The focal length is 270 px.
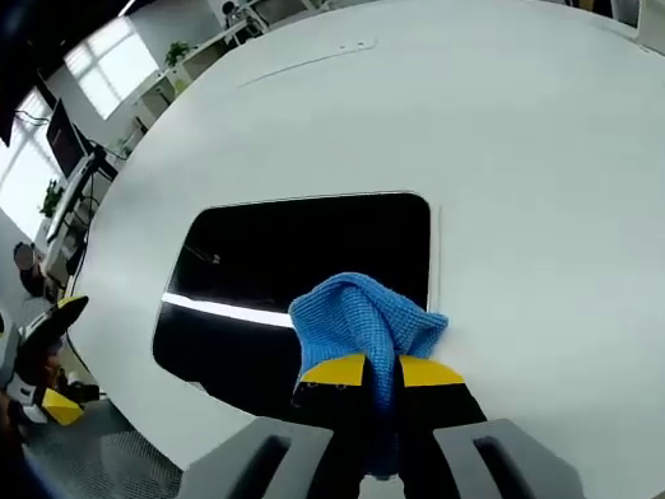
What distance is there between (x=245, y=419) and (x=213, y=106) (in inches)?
19.84

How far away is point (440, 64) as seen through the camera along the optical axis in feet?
0.848

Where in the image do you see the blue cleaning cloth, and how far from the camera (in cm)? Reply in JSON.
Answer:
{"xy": [363, 316], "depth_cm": 10.7}

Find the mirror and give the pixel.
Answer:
(289, 265)

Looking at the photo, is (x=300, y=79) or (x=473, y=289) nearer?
(x=473, y=289)

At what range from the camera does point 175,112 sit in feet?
1.906

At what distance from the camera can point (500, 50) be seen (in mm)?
246

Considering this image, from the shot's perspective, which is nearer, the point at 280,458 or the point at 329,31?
the point at 280,458

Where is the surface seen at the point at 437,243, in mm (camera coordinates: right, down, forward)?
(63, -3, 152)

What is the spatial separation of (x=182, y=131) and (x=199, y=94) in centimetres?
22.0

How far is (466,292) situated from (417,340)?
0.155 ft

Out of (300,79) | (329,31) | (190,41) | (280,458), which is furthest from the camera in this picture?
(190,41)

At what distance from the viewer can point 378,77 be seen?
278mm

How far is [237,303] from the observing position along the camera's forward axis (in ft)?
0.591

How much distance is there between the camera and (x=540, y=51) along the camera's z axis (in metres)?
0.223

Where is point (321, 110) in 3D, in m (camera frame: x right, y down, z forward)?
(-0.016, -0.156, 0.274)

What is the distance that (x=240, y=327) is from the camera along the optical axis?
0.170 meters

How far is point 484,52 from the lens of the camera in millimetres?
251

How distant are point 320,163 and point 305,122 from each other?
8.1cm
